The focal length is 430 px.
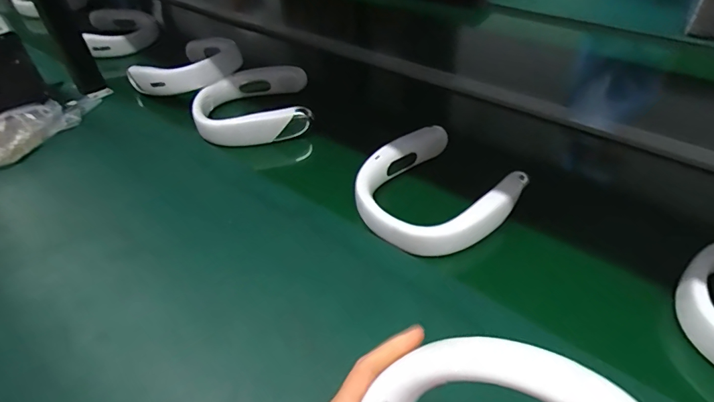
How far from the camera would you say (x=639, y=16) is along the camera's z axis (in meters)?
1.241

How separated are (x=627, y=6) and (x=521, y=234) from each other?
1.079 metres

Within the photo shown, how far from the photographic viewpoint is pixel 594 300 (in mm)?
512

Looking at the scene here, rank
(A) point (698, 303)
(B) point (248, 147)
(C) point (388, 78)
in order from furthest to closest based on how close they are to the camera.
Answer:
(C) point (388, 78)
(B) point (248, 147)
(A) point (698, 303)

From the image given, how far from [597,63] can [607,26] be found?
11.6cm

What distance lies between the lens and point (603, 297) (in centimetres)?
50.8

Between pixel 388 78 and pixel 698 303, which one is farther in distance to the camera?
pixel 388 78

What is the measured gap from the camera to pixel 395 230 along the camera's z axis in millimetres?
527

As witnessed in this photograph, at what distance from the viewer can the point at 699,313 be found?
0.432 meters

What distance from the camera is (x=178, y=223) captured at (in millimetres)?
578

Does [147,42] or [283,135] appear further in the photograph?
[147,42]

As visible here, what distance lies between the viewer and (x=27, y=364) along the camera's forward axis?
44.0 centimetres

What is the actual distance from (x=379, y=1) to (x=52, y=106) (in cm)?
113.1

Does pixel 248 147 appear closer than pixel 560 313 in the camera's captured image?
No

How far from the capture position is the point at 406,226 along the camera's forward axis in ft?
1.740

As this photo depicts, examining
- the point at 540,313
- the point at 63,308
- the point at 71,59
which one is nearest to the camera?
the point at 63,308

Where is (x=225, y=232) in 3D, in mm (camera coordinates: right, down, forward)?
(-174, 41, 572)

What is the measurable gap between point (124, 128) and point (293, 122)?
29.4 centimetres

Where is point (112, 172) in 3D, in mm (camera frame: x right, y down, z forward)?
(-378, -44, 669)

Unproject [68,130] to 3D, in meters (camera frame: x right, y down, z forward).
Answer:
(-0.483, -0.117, 0.725)

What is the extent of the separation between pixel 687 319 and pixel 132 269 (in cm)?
61.7

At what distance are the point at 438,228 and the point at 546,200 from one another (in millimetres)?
1402

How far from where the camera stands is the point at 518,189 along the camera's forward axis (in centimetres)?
55.8
